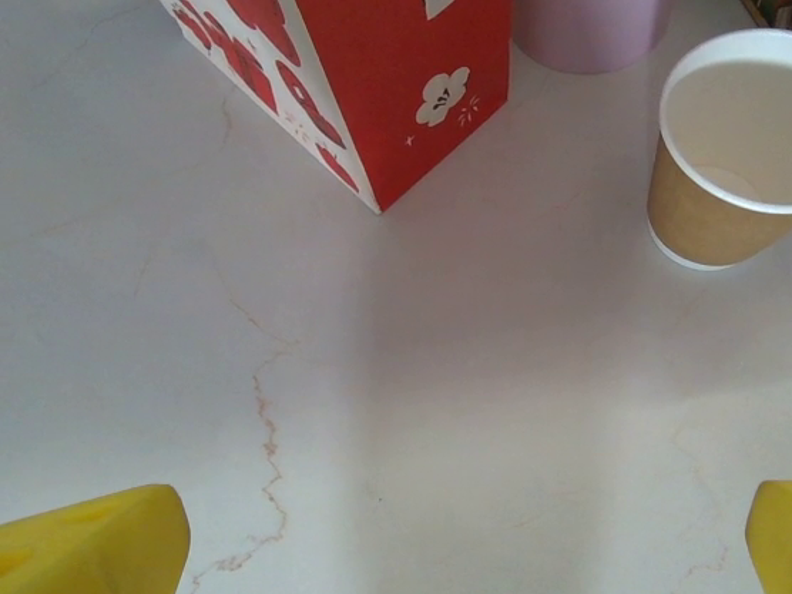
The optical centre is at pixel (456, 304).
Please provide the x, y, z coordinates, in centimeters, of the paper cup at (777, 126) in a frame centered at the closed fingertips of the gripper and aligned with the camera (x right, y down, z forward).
(14.8, -11.8, 16.5)
